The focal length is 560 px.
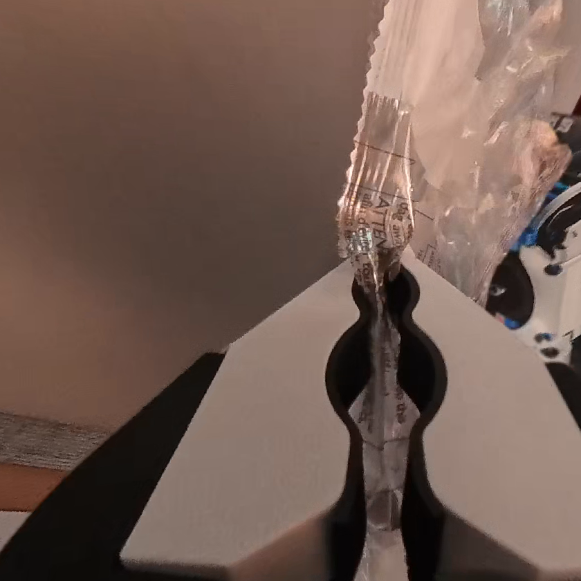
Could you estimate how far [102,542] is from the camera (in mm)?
71

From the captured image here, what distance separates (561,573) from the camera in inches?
2.27

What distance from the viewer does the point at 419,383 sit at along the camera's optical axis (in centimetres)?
10.0

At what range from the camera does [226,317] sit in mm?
301

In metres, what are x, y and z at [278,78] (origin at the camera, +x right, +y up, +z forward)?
(-0.002, 0.100, 0.273)

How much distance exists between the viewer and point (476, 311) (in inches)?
4.06

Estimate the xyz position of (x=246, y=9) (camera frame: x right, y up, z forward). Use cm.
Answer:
(-1.5, 12.0, 24.9)

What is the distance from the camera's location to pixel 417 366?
100 millimetres

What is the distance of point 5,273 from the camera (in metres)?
0.217

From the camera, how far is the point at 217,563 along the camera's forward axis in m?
0.066

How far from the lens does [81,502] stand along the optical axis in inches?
3.00
